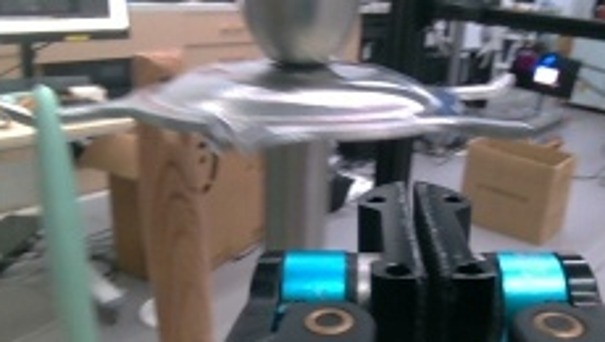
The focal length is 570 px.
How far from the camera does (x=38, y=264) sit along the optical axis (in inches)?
83.77

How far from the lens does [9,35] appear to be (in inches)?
67.95

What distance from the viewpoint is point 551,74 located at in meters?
4.705

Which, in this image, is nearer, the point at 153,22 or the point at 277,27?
the point at 277,27

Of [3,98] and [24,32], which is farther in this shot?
[24,32]

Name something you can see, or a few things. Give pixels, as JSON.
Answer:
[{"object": "teal handle", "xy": [69, 245]}]

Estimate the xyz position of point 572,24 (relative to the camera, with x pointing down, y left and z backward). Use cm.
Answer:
(-30.4, -56.3, -116.0)

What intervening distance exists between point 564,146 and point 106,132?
119.47 inches

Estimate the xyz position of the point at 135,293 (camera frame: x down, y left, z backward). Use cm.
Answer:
(41.3, 55.5, -195.2)

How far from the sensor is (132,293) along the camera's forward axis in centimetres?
195.1

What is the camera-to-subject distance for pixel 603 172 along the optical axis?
3266mm

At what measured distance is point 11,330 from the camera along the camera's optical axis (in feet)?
5.768

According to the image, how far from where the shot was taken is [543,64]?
474.9 centimetres

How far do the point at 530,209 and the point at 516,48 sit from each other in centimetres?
303.9

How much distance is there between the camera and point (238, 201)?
2.144 meters

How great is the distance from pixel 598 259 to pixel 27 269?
219.0 cm

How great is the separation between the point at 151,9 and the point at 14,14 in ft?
3.359

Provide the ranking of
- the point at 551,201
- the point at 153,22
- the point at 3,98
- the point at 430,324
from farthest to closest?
the point at 153,22 > the point at 551,201 > the point at 3,98 > the point at 430,324
